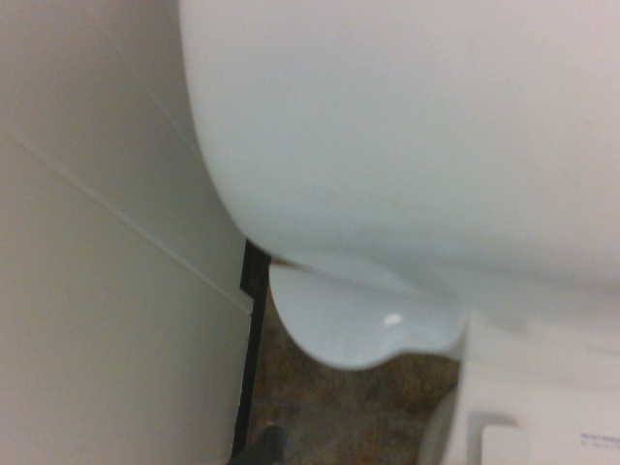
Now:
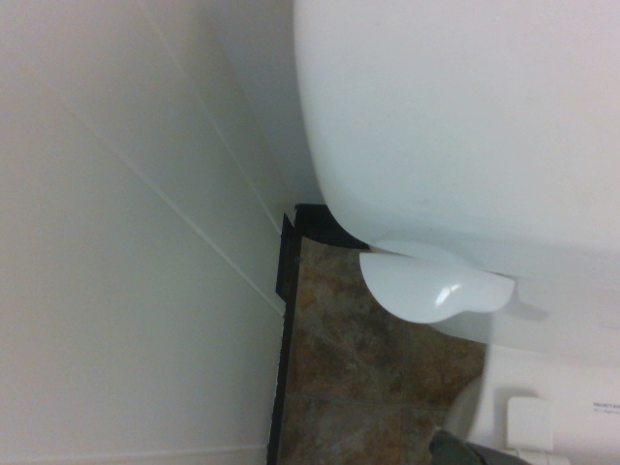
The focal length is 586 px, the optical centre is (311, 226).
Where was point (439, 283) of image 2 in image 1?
[366, 312]
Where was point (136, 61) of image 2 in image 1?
[32, 18]
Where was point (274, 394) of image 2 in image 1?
[238, 400]
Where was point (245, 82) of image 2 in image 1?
hidden
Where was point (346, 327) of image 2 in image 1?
hidden
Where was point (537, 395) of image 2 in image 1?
[516, 424]
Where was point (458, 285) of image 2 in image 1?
[394, 313]
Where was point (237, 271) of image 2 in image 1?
[188, 269]
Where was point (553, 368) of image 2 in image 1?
[537, 392]
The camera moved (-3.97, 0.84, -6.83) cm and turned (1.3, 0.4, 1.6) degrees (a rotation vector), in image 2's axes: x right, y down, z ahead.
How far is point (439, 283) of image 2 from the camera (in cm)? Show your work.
Same point in image 1: (366, 312)
Lens distortion: small
Without the rotation = (366, 312) rotated by (-1.3, -0.4, -1.6) degrees = (365, 324)
Shift in x = 365 − 439 = -74 px
Pixels from centre = 365 − 311 = 54 px
Depth = (focal length × move right − pixels from centre × move ahead) / shift = (586 × (-3.97) − 54 × (-6.83)) / (-74) = (-2326.42 − (-368.82)) / (-74) = -1957.6 / (-74) = 26.5 cm
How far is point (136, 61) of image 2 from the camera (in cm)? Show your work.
Same point in image 1: (32, 18)
Lens distortion: small
Without the rotation = (32, 18) rotated by (-1.3, -0.4, -1.6) degrees = (24, 40)
Shift in x = 24 − 136 = -112 px
Pixels from centre = 24 − 311 = -287 px
Depth = (focal length × move right − pixels from centre × move ahead) / shift = (586 × (-3.97) − (-287) × (-6.83)) / (-112) = (-2326.42 − 1960.21) / (-112) = -4286.63 / (-112) = 38.3 cm
